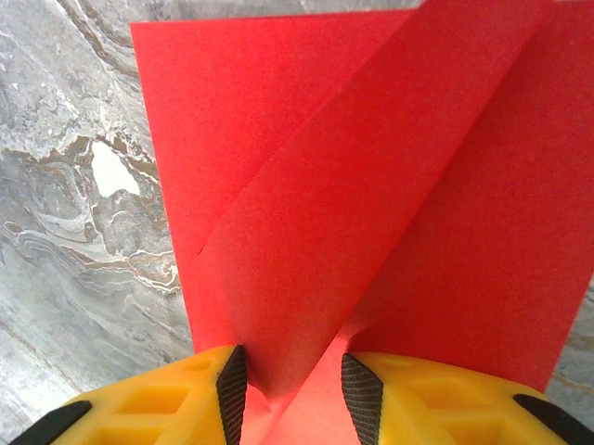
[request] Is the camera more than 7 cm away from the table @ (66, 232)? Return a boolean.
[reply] true
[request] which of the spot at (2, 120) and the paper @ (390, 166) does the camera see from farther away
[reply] the spot at (2, 120)
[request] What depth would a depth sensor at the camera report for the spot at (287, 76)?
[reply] about 6.8 cm
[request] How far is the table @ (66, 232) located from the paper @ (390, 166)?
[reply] about 13.3 cm
